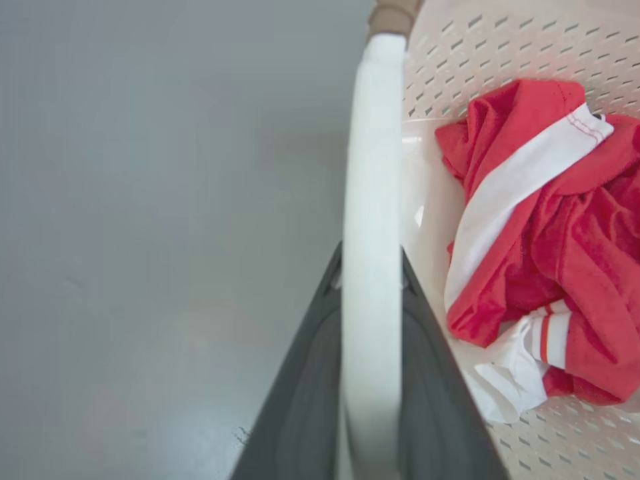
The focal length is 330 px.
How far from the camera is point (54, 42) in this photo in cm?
29.7

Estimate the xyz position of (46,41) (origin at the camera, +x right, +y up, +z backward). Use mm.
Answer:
(-244, 176, -297)

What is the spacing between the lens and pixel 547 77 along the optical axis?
175 millimetres

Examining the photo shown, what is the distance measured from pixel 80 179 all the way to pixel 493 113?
0.31 metres

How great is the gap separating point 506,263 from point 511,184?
0.142ft

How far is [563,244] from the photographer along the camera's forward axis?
159 millimetres

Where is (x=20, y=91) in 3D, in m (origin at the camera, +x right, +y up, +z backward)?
(-0.261, 0.129, -0.295)

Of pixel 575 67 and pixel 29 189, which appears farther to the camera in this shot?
pixel 29 189

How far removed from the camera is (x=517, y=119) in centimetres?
16.9

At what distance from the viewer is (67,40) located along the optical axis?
0.970ft

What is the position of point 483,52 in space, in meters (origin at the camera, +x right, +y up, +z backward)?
(0.087, 0.101, -0.161)

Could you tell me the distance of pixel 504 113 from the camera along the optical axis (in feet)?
0.61

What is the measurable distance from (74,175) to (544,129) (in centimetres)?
34.4

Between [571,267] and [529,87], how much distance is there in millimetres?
105

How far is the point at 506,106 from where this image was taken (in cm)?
18.3

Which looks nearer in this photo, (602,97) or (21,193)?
(602,97)

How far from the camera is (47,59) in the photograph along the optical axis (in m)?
0.29

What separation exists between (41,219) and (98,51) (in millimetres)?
149

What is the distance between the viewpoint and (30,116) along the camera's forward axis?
0.29 meters

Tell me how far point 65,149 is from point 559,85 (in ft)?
1.21

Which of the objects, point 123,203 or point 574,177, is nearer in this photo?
point 574,177
